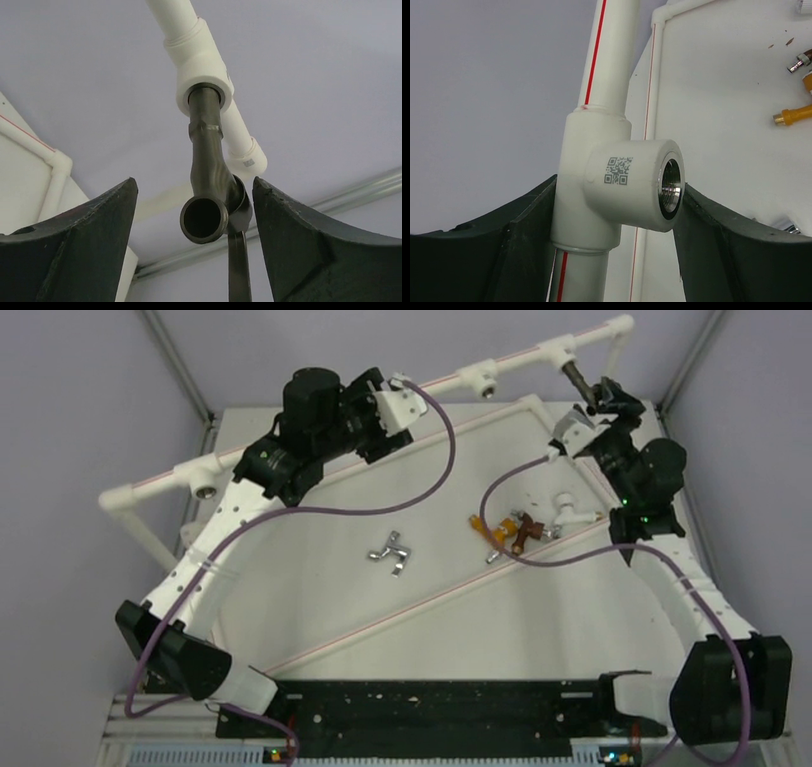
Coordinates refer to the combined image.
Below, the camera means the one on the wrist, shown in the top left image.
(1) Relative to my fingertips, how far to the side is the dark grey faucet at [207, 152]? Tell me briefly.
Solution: About 0.7 centimeters to the right, I think.
